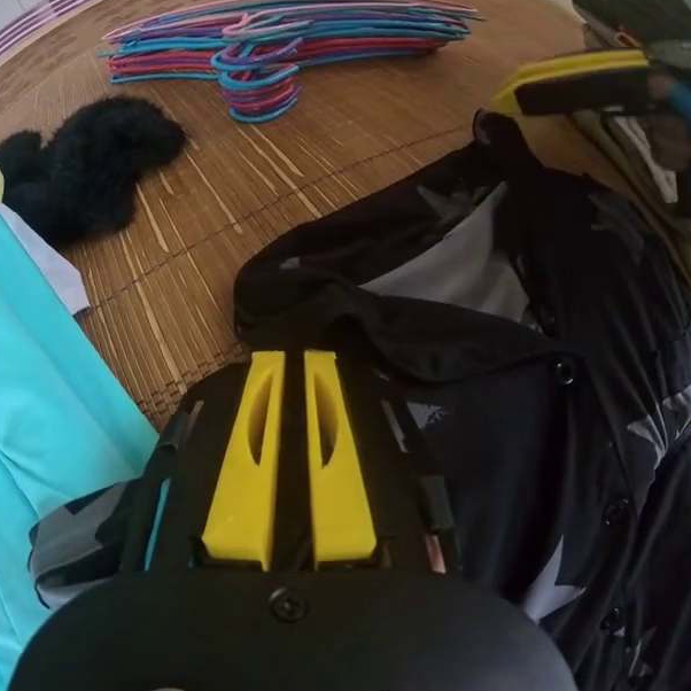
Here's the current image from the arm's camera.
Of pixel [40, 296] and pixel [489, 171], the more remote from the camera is pixel [489, 171].
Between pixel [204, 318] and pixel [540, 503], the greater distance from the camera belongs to pixel [204, 318].
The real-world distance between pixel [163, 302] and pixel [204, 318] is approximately 3.8 centimeters.
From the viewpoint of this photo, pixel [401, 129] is 28.1 centimeters away.
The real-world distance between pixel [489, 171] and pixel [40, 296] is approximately 34.9 centimeters.
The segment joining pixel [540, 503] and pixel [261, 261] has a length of 22.8 centimeters.
